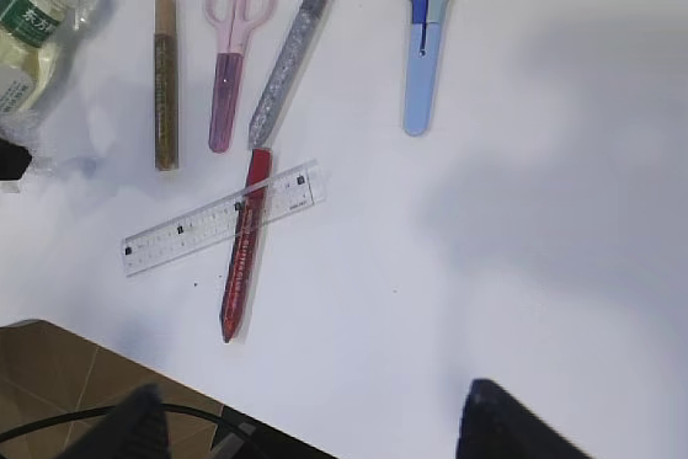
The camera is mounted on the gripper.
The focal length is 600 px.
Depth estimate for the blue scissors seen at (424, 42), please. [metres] 0.372 m
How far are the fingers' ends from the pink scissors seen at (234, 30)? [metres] 0.369 m
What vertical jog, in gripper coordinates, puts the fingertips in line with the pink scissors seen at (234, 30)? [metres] up 0.052 m
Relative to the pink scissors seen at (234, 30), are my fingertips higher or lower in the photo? lower
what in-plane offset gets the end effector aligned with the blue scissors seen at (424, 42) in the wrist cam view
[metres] right 0.076 m, up 0.048 m
